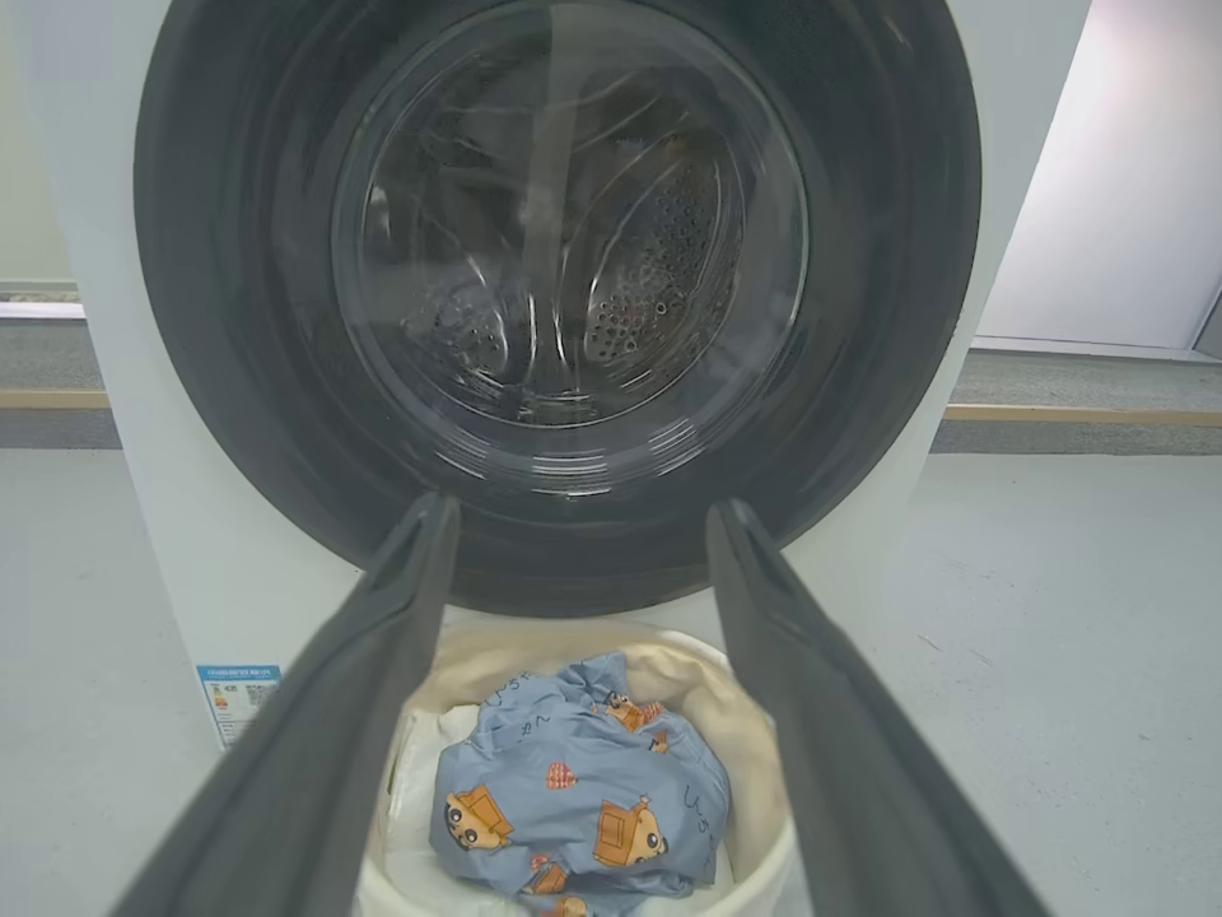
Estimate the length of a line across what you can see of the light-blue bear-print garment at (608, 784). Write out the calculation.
True size ≈ 20.9 cm
Opposite edges: (431, 825), (718, 760)
Size in the image = √((718 - 431)² + (825 - 760)²) = 294 px
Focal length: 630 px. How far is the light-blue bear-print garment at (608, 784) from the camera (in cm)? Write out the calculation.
Depth = focal length × true size / size in the image = 630 × 20.9 / 294 = 44.8 cm
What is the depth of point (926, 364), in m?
0.413
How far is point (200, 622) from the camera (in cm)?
48.9
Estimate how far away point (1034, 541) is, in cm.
108.0
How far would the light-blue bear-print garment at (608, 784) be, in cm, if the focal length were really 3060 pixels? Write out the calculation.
Depth = focal length × true size / size in the image = 3060 × 20.9 / 294 = 217.5 cm
